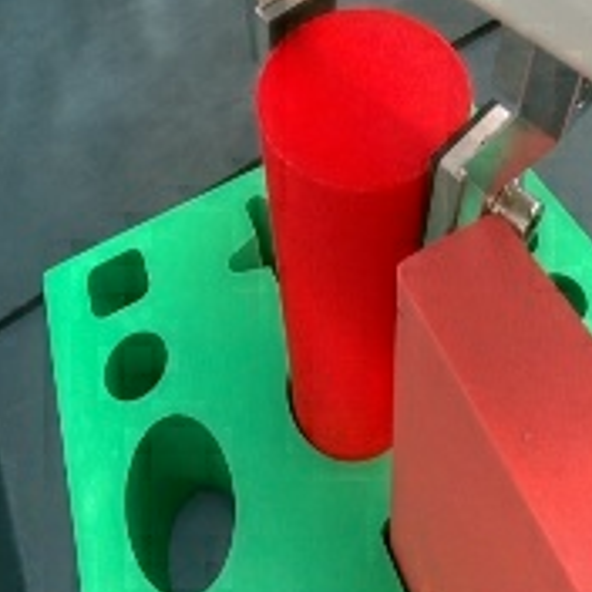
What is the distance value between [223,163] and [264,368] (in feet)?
0.513

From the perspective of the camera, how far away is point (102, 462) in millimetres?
200

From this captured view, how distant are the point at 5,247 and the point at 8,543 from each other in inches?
5.08

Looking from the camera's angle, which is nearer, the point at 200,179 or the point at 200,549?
the point at 200,549

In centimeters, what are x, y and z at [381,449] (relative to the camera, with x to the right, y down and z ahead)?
(3.2, 4.2, 19.1)

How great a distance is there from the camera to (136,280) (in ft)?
0.844

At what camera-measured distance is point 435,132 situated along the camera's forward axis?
0.121 meters

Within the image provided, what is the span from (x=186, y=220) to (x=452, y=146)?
0.166 meters

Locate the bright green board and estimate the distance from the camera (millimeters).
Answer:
(290,533), 180 millimeters

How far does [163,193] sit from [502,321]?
27.3 cm

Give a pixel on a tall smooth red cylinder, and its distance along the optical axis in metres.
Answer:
(354, 210), 0.116 metres

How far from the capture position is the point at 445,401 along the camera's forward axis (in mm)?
99

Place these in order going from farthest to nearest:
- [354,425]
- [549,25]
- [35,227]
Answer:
[35,227] → [354,425] → [549,25]

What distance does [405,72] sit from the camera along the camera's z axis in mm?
131

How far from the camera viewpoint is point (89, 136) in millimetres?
321

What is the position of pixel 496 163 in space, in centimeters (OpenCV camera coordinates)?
(4.0, -2.0, 10.4)

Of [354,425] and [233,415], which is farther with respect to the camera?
[233,415]

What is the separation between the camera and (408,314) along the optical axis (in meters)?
0.104

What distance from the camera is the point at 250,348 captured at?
0.224 metres
